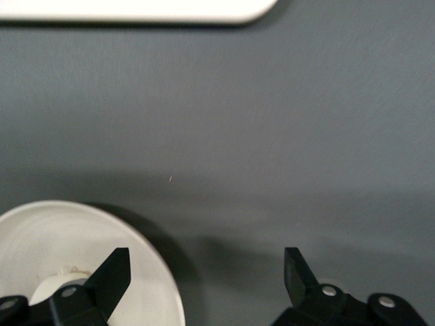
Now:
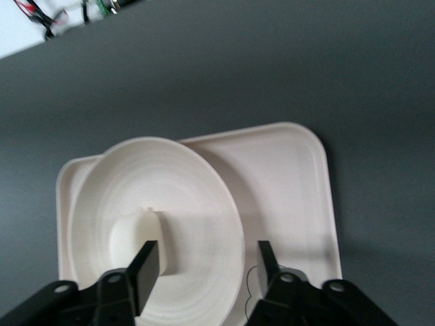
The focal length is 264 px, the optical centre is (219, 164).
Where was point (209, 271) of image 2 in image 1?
out of view
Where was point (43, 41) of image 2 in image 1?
out of view
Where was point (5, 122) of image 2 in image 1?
out of view
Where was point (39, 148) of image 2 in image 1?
out of view
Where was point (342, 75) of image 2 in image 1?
out of view
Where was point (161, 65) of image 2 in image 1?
out of view
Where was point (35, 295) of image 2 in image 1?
on the gripper
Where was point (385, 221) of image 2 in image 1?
out of view
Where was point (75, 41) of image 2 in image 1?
out of view
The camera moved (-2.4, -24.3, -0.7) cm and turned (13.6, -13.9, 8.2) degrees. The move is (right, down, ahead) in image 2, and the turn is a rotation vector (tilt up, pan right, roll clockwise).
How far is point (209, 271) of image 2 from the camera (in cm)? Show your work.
Match in image 1: out of view, so can't triangulate
Estimated depth ~ 24.7 cm
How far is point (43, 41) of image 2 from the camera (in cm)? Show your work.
Match in image 1: out of view, so can't triangulate
Estimated depth ~ 35.5 cm
